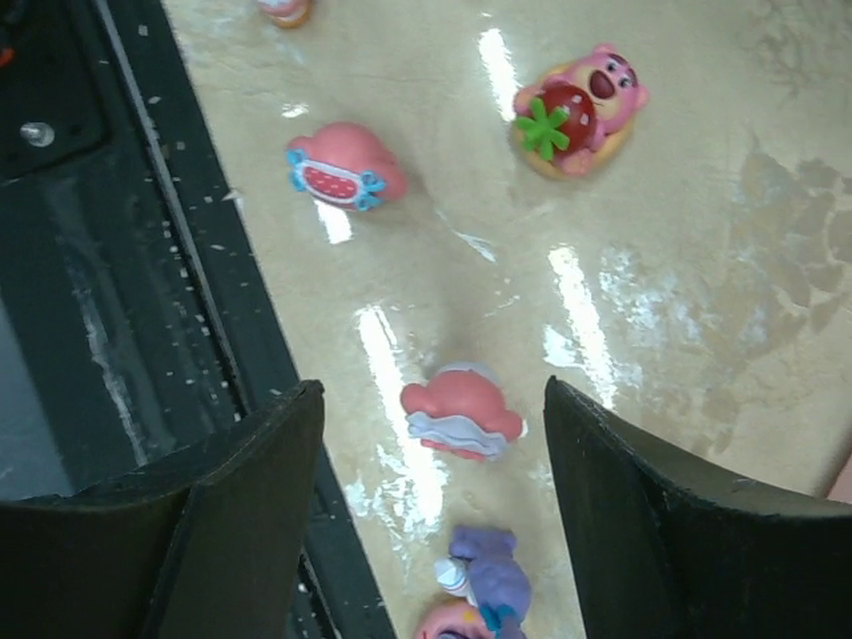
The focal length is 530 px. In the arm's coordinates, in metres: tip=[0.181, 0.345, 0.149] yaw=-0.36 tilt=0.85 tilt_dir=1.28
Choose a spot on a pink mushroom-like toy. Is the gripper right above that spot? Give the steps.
Pink mushroom-like toy: at (461, 412)
Going straight down, the gripper lands at: (453, 353)
Error right in the image: about 0.006 m
Error up in the image: about -0.021 m
Image right, in the arm's axes = (cos(yaw), sin(yaw)) = (cos(-0.36), sin(-0.36)) = (0.936, -0.352)
Image up, in the arm's axes = (-sin(yaw), cos(yaw)) = (0.352, 0.936)
Move = error right * image right + error up * image up = 0.006 * (0.936, -0.352) + (-0.021) * (0.352, 0.936) = (-0.002, -0.022) m
New position = tip + move = (0.181, 0.345) + (-0.002, -0.022) = (0.179, 0.323) m
Distance to move = sqrt((-0.002)^2 + (-0.022)^2) = 0.022 m
Lined up (within 0.02 m)? 0.022 >= 0.02, so no
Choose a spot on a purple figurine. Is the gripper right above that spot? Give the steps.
Purple figurine: at (486, 567)
Going straight down, the gripper lands at: (453, 353)
Error right in the image: about 0.017 m
Error up in the image: about -0.100 m
Image right, in the arm's axes = (cos(yaw), sin(yaw)) = (cos(-0.36), sin(-0.36)) = (0.936, -0.352)
Image up, in the arm's axes = (-sin(yaw), cos(yaw)) = (0.352, 0.936)
Move = error right * image right + error up * image up = 0.017 * (0.936, -0.352) + (-0.100) * (0.352, 0.936) = (-0.019, -0.100) m
New position = tip + move = (0.181, 0.345) + (-0.019, -0.100) = (0.162, 0.245) m
Distance to move = sqrt((-0.019)^2 + (-0.100)^2) = 0.102 m
Lined up (within 0.02 m)? 0.102 >= 0.02, so no
